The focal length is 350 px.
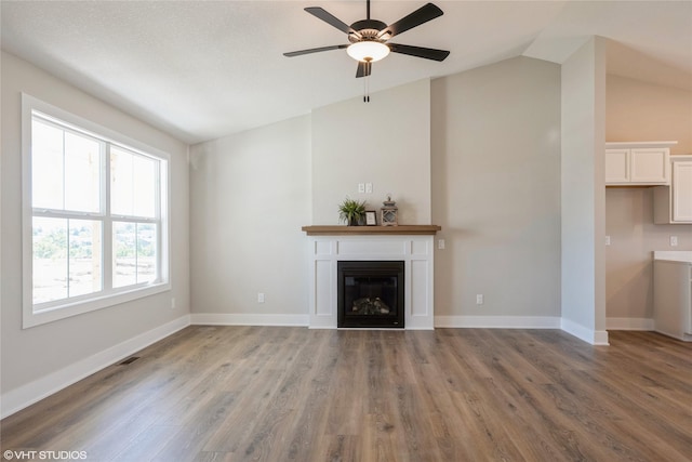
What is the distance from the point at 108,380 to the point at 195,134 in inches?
120

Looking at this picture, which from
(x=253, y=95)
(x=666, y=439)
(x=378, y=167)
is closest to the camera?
(x=666, y=439)

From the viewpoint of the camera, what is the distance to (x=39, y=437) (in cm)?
216

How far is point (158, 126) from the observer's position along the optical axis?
421cm

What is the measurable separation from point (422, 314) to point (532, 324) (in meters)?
1.50

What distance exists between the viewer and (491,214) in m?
4.80

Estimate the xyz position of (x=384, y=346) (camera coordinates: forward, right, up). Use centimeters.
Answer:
(392, 43, -128)

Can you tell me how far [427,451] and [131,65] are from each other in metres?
3.53

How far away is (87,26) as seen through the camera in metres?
2.35

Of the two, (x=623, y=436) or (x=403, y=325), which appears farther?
(x=403, y=325)

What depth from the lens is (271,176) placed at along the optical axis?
16.4 feet

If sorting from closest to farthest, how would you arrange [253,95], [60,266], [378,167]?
[60,266] → [253,95] → [378,167]

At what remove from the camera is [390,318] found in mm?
4629

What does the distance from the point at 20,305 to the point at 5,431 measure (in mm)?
812

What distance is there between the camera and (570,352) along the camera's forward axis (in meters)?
3.71

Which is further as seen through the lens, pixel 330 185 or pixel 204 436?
pixel 330 185

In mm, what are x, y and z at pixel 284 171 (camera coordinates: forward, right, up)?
(4977, -861, 838)

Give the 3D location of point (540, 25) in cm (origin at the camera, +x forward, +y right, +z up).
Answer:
(388, 213, 226)

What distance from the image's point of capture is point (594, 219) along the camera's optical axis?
3.97 m

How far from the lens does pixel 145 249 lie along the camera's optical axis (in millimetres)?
4180

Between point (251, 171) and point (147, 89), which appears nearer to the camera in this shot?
point (147, 89)

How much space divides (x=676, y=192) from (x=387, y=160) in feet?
11.5

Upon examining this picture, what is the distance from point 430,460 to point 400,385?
954 millimetres
